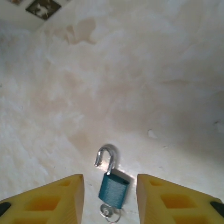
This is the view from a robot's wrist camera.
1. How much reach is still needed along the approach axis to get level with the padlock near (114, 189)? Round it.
2 in
